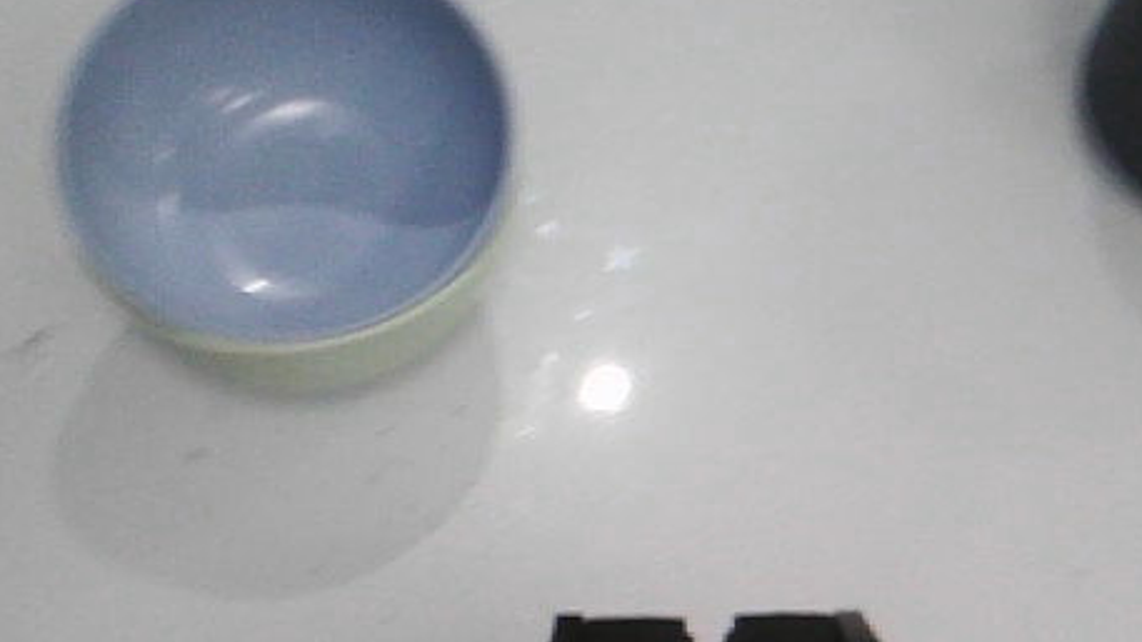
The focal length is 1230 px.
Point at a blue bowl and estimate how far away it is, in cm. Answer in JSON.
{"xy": [286, 131], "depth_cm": 42.9}
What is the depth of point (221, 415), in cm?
41.0
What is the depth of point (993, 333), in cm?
46.0
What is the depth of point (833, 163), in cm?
50.1
